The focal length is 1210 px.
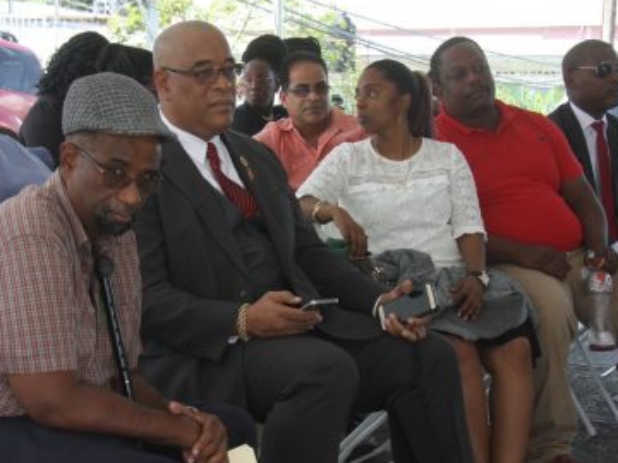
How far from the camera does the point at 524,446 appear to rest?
13.6 ft

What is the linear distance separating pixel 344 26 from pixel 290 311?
17.9m

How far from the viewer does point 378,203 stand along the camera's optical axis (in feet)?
14.3

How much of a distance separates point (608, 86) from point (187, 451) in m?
3.45

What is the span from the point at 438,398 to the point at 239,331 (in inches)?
25.8

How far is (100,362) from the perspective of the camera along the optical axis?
111 inches

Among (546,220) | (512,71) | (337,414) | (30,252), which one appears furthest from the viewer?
(512,71)

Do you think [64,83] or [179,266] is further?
[64,83]

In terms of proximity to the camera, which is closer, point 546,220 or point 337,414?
point 337,414

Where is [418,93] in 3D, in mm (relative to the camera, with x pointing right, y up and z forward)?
(399, 507, 4484)

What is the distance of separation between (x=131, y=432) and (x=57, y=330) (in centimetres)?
29

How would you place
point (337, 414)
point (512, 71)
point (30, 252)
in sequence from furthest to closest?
point (512, 71) → point (337, 414) → point (30, 252)

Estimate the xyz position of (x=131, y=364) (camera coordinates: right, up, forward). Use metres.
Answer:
(-0.43, -0.32, 2.91)

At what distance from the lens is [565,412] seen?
453 centimetres

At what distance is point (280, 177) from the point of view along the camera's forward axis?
3.90 metres

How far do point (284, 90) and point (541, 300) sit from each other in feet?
5.53

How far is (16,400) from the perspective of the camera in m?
2.57

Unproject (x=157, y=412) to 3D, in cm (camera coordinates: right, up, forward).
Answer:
(-34, -40, 264)

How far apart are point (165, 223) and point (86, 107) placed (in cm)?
84

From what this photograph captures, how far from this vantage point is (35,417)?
2.51 meters

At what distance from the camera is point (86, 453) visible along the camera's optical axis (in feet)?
8.20

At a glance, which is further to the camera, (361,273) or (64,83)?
(64,83)

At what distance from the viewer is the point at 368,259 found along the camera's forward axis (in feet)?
13.8
